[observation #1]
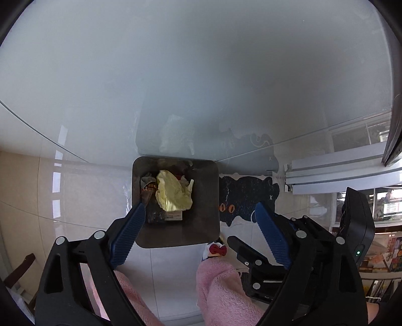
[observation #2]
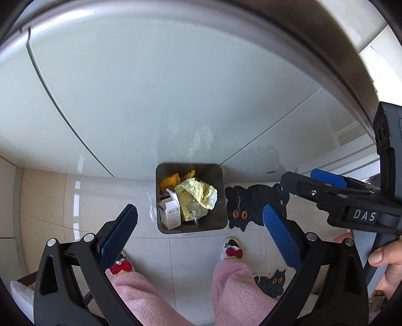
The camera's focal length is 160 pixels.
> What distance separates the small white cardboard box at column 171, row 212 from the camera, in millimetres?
about 401 millimetres
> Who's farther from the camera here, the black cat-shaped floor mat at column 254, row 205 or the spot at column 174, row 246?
the black cat-shaped floor mat at column 254, row 205
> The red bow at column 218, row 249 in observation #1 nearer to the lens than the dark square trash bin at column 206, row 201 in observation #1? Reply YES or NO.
NO
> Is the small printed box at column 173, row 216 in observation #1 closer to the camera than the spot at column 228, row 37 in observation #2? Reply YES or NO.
NO
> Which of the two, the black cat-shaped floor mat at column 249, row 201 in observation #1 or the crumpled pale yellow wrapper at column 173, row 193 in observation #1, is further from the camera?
the black cat-shaped floor mat
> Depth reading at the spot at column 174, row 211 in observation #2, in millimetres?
about 408 millimetres
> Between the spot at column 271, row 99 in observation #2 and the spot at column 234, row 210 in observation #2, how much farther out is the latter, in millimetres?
about 635 millimetres
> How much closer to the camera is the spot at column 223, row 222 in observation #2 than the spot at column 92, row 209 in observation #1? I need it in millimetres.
96 millimetres
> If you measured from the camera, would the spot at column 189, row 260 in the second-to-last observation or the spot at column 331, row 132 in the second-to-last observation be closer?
the spot at column 331, row 132 in the second-to-last observation
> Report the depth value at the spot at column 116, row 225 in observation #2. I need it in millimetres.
about 79 millimetres
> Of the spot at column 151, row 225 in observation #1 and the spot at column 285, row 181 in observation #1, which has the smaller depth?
the spot at column 151, row 225 in observation #1
